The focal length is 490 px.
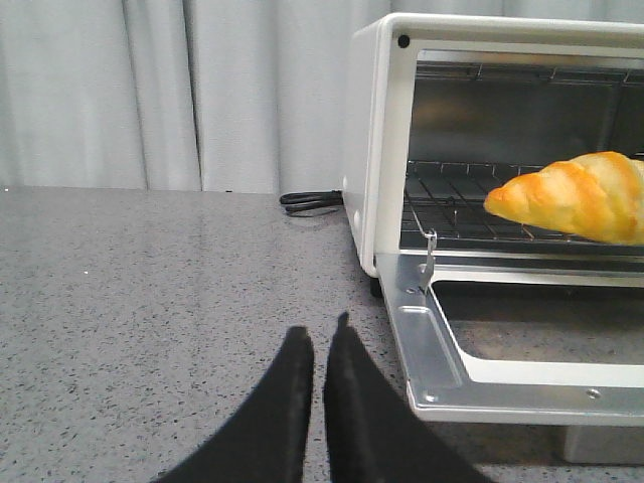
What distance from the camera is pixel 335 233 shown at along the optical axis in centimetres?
53.5

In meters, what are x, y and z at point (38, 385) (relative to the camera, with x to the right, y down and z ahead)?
(-0.158, 0.093, 0.277)

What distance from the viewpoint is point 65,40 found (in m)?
0.621

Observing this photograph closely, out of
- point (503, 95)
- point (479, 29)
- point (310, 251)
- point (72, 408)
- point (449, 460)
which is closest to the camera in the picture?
point (449, 460)

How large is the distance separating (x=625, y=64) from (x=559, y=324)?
0.604 feet

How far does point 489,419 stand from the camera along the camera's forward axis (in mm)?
212

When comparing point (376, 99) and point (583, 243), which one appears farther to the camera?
point (583, 243)

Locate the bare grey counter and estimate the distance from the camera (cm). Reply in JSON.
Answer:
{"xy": [152, 292], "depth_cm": 38.9}

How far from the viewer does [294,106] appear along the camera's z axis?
665 mm

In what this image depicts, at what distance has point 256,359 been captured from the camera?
0.307 metres

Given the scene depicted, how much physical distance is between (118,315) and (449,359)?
0.768 ft

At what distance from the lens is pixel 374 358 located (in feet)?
1.028

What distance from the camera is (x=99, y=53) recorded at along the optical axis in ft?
2.045

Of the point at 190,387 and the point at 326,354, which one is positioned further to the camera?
the point at 326,354

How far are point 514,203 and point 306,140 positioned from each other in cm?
40.0

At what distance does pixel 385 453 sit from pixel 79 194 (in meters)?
0.662

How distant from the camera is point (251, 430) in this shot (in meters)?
0.068

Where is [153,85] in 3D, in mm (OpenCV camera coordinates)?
(-217, -172, 637)
